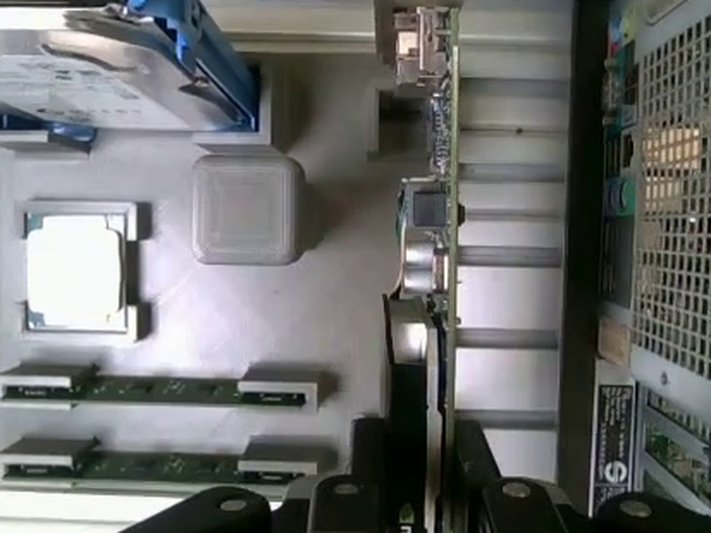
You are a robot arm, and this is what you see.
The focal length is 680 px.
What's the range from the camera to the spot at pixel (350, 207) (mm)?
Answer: approx. 318 mm
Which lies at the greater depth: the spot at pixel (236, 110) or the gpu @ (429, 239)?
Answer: the spot at pixel (236, 110)
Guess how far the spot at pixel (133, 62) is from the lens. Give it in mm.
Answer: approx. 198 mm
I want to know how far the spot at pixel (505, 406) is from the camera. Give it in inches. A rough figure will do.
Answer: approx. 13 in
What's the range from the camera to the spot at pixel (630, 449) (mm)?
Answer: approx. 305 mm
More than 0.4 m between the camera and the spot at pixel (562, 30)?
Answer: nope
